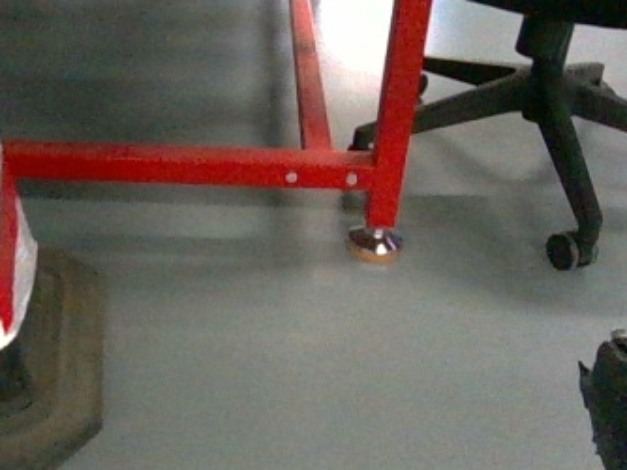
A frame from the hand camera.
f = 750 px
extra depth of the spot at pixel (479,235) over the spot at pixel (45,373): 363 millimetres
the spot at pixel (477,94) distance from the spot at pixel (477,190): 157 millimetres
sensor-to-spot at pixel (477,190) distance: 1288 millimetres
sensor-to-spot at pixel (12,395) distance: 773 millimetres
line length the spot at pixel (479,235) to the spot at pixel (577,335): 227 millimetres
